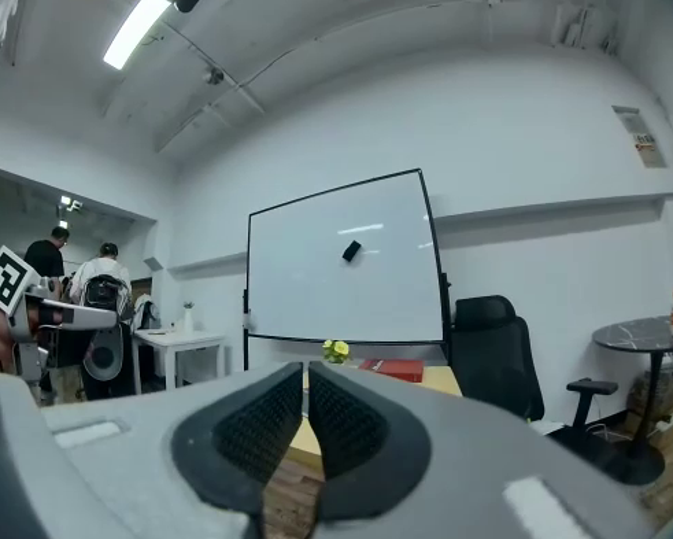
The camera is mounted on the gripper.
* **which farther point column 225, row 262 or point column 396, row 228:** Point column 225, row 262.
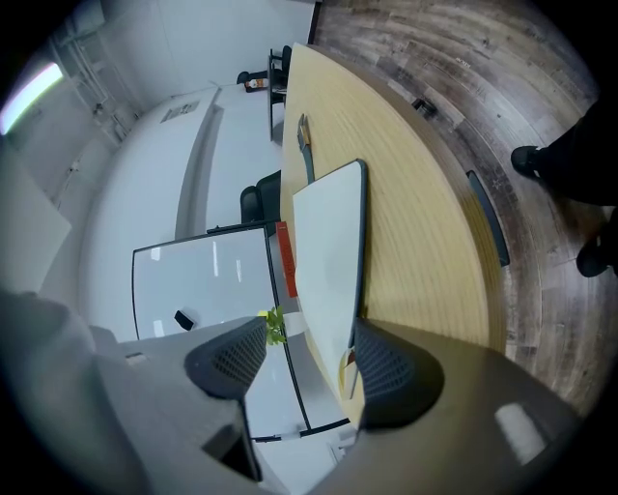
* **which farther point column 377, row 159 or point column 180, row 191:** Point column 180, row 191.
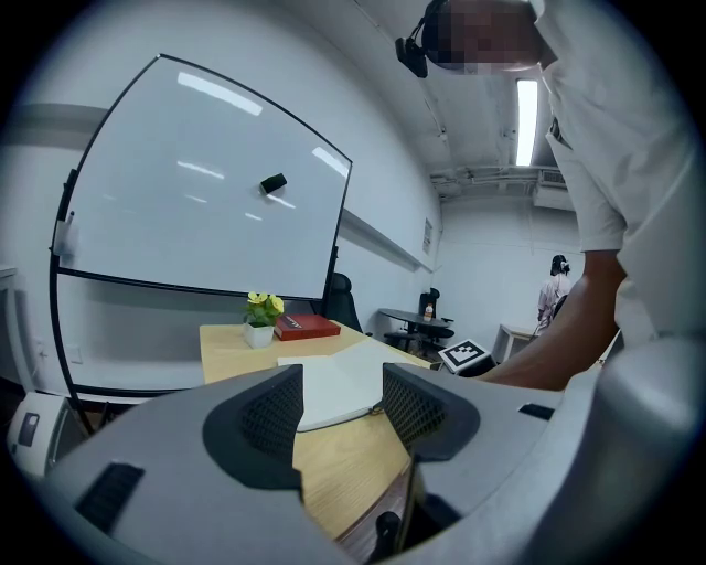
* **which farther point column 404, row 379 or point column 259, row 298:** Point column 259, row 298.
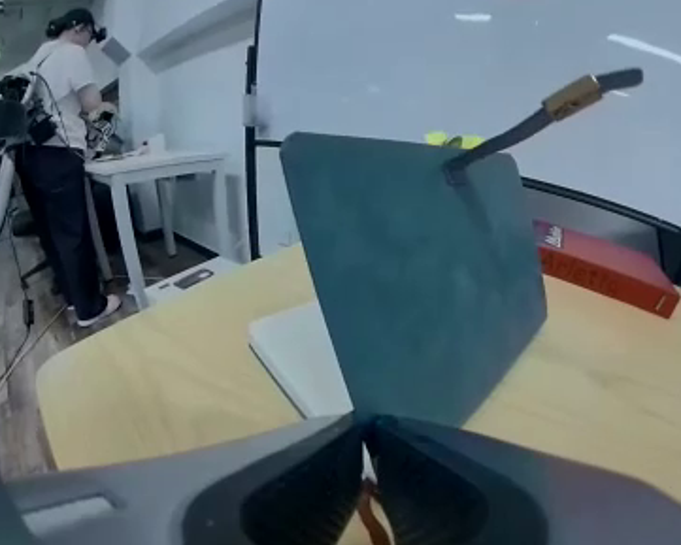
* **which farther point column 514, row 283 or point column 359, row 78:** Point column 359, row 78.
